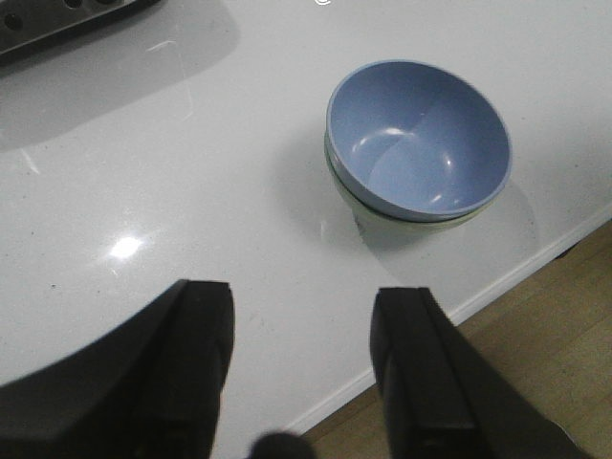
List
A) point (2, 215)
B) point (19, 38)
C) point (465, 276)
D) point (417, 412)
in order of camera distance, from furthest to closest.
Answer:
point (19, 38), point (2, 215), point (465, 276), point (417, 412)

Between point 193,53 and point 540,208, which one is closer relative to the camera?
point 540,208

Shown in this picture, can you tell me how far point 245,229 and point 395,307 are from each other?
0.910 feet

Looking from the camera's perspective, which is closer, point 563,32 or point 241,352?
point 241,352

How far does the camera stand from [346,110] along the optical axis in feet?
1.177

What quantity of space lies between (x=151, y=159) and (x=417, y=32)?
0.290m

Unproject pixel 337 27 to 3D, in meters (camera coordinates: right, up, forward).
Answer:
(0.031, 0.185, 0.483)

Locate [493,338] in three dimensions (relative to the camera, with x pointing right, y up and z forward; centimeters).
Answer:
(41.5, -29.0, 104.7)

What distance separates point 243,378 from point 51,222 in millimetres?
200

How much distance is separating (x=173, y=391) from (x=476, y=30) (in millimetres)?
491

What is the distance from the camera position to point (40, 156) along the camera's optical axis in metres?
0.407

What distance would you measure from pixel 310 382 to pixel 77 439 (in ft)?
0.886

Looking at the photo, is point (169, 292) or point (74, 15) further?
point (74, 15)

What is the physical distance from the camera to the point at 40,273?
0.355 m

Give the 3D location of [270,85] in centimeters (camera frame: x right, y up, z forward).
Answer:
(-3.5, 11.6, 44.5)

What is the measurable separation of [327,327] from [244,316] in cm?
6.0

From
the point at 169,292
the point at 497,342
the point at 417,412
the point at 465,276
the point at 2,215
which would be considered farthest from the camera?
the point at 497,342

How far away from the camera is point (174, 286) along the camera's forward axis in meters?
0.110

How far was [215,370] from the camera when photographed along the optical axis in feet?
0.299

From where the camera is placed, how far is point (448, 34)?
476mm

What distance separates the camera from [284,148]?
0.409 metres

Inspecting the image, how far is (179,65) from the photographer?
458 millimetres

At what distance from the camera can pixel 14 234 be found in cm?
37.1
